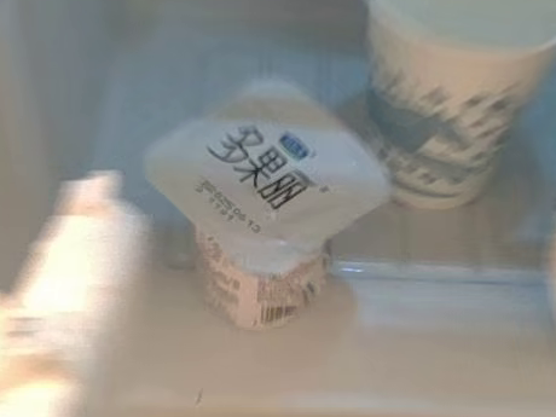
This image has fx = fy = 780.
Tell me the distance from the viewpoint to the cup at <262, 208>.
Answer: 0.244 m
Tell me the distance from the viewpoint to point <270, 248>.
Answer: 0.239 m
Tell me the distance from the viewpoint to point <457, 193>.
Answer: 0.305 m
Tell me the distance from the viewpoint to point <538, 305>.
Answer: 0.292 m
Tell me the distance from the viewpoint to point <550, 32>.
Answer: 0.258 m
Tell me the distance from the viewpoint to point <436, 88>.
Answer: 0.268 m
What's the as-the-crow-flies distance from point <505, 9> to the cup at <262, 208>?
Answer: 0.104 m
Compute the depth of point <13, 91> in camera coordinates.
Answer: 0.244 m
